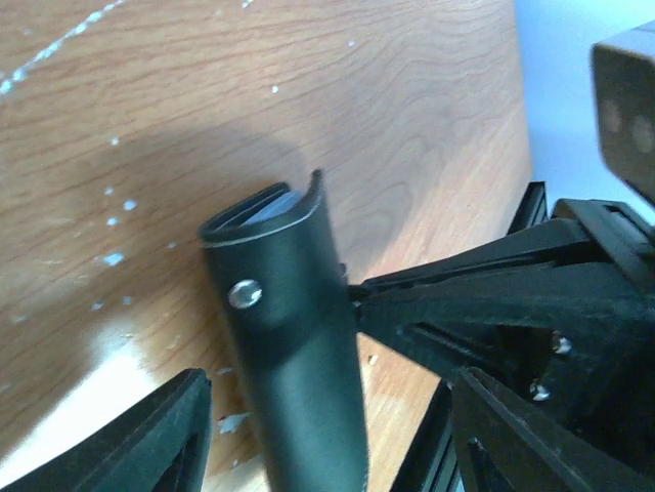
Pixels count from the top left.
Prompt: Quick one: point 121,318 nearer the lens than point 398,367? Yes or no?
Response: Yes.

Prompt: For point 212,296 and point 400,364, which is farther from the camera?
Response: Point 400,364.

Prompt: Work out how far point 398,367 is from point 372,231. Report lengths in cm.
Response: 8.5 centimeters.

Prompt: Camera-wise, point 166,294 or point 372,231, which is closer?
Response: Point 166,294.

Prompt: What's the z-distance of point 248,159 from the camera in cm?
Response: 14.3 centimeters.

